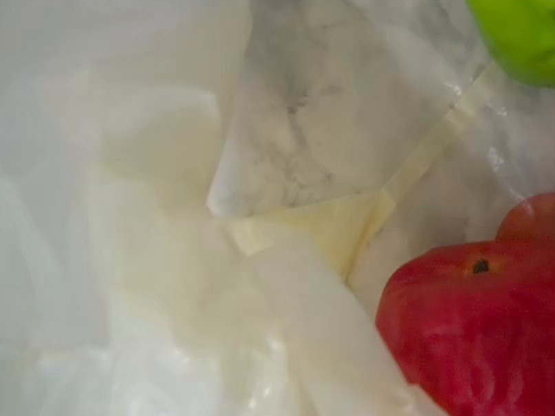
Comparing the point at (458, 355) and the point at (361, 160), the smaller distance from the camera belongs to the point at (458, 355).
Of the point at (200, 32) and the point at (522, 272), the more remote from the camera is the point at (200, 32).
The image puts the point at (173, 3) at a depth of 21.7 cm.
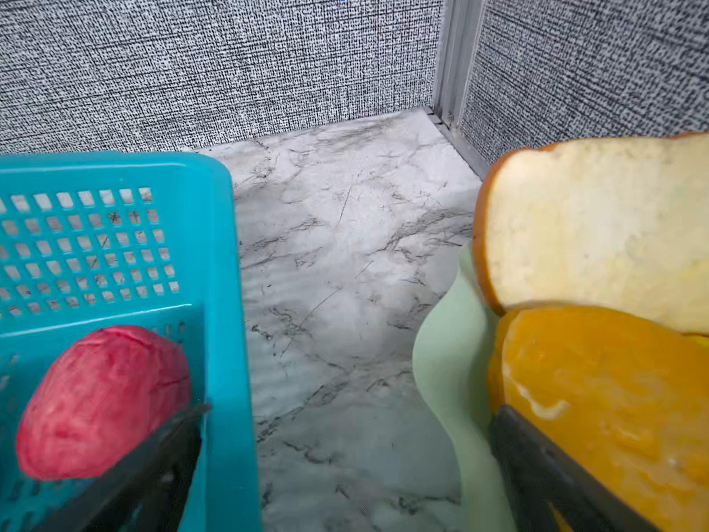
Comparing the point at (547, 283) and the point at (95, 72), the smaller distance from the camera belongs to the point at (547, 283).
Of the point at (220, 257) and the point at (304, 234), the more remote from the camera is the point at (304, 234).
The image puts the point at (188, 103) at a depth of 35.1 cm.
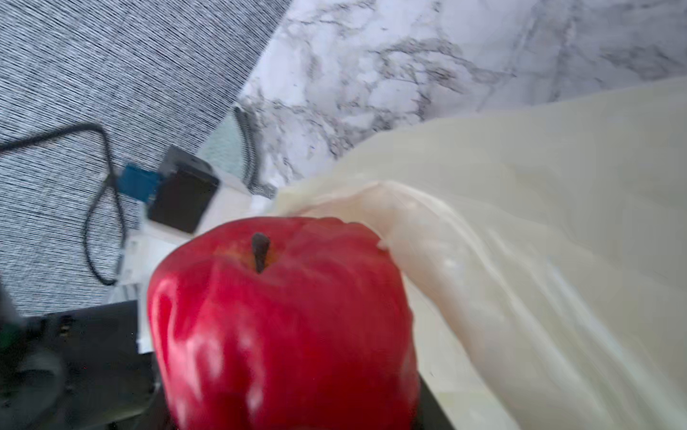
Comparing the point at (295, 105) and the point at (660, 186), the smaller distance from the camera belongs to the point at (660, 186).
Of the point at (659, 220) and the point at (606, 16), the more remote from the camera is the point at (606, 16).
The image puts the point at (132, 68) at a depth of 43.7 cm.
